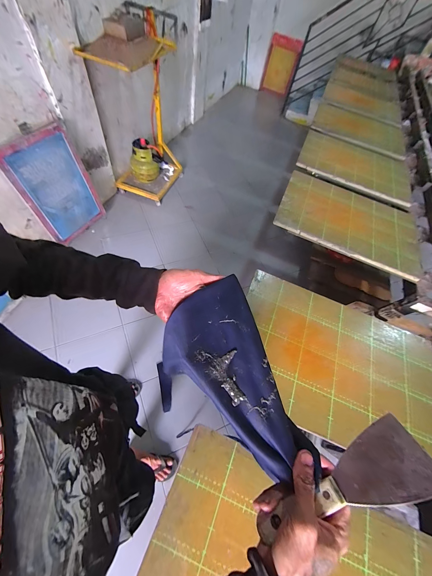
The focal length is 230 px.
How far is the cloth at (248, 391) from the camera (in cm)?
31.1
